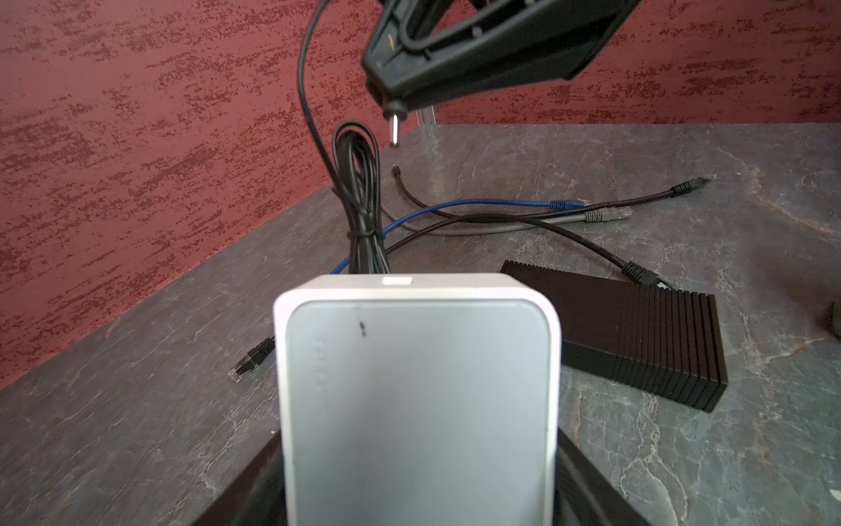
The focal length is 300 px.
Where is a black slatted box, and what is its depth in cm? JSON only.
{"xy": [641, 335], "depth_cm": 18.8}
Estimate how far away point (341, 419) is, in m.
0.073
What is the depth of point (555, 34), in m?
0.090
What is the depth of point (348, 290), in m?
0.072
